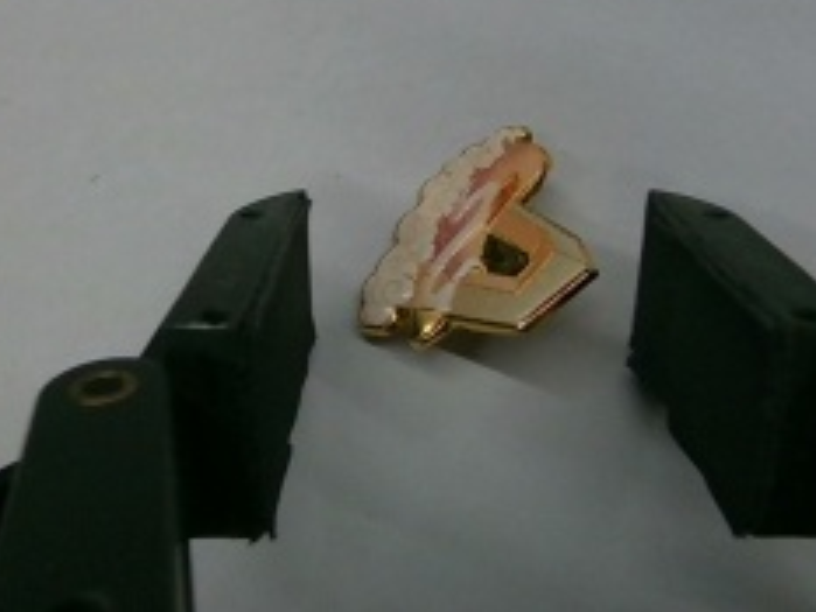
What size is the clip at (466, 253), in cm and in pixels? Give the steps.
Physical span ≈ 2.8 cm
Edges: (362, 306), (540, 217)
Span in the image = sqrt((540 - 362)^2 + (306 - 217)^2) = 199 px
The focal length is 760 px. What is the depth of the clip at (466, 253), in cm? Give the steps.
Depth = focal length * physical span / span in the image = 760 * 2.8 / 199 = 10.7 cm
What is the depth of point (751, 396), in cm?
6.9
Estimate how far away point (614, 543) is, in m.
0.098
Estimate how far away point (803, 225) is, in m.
0.116
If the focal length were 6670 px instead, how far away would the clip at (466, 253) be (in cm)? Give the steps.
Depth = focal length * physical span / span in the image = 6670 * 2.8 / 199 = 93.8 cm
